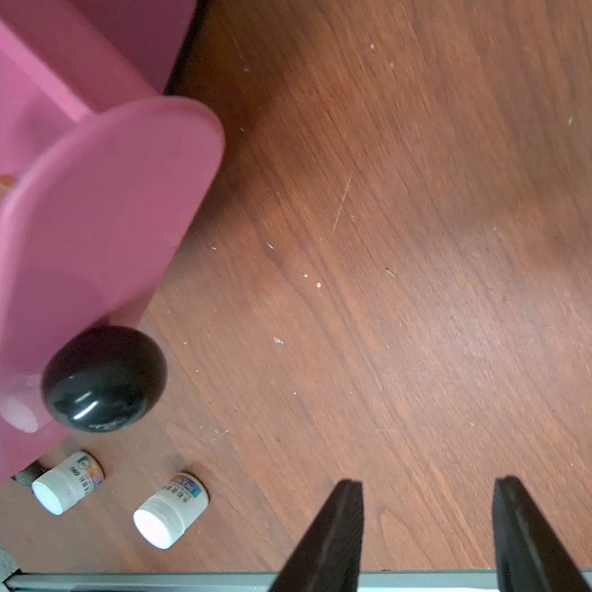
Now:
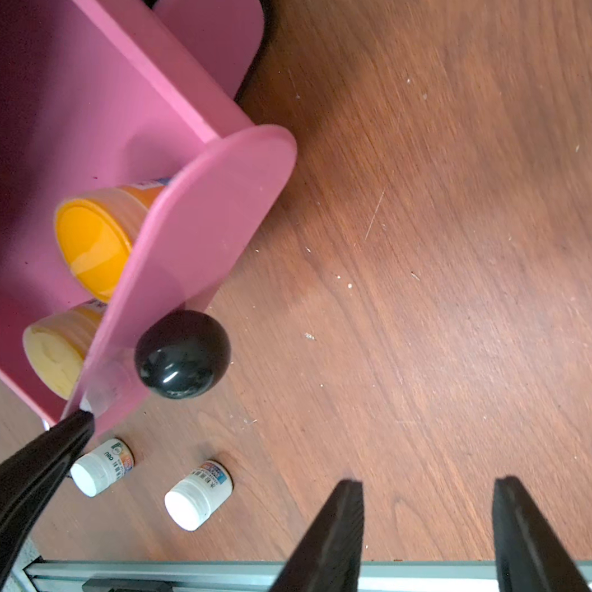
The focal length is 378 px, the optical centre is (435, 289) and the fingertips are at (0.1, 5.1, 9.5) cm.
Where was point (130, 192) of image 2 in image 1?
[7, 185]
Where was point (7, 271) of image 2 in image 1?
out of view
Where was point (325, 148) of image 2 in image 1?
[281, 129]
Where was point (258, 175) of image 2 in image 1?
[169, 160]
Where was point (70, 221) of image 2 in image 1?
out of view
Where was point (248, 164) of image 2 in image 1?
[148, 147]
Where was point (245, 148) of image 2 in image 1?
[135, 126]
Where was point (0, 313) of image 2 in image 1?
out of view
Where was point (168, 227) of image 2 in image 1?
[36, 230]
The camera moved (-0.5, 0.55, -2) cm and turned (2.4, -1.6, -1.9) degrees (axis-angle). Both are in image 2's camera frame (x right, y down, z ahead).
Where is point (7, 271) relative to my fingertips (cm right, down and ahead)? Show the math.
In image 1: out of view, so can't triangulate
Depth ≈ 18.1 cm
Right of the camera = (x − centre x) × depth / focal length = (7 − 435) × 18.1 / 378 = -20.5 cm
Down from the camera = (y − centre y) × depth / focal length = (271 − 289) × 18.1 / 378 = -0.9 cm
Offset = (right, down, depth) − fingertips = (-20.5, -0.9, 18.1) − (0.1, 5.1, 9.5) = (-20.6, -6.0, 8.6) cm
Would closing now pinch that exact spot? no
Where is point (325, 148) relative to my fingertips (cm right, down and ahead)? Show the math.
In image 1: (281, 129)
Lens distortion: small
Corrected for the turn = (281, 129) rotated by (-2.4, 1.6, 1.9) degrees = (301, 144)
Parallax in x = 301 − 325 = -24 px
Pixels from centre = 301 − 435 = -134 px
Depth = (focal length × move right − pixels from centre × move ahead) / parallax = (378 × (-0.5) − (-134) × (-2)) / (-24) = (-189 − 268) / (-24) = -457 / (-24) = 19.0 cm
Right of the camera ≈ -5.5 cm
Down from the camera ≈ -6.6 cm
Offset = (right, down, depth) − fingertips = (-5.5, -6.6, 19.0) − (0.1, 5.1, 9.5) = (-5.6, -11.7, 9.5) cm
Would closing now pinch that exact spot? no
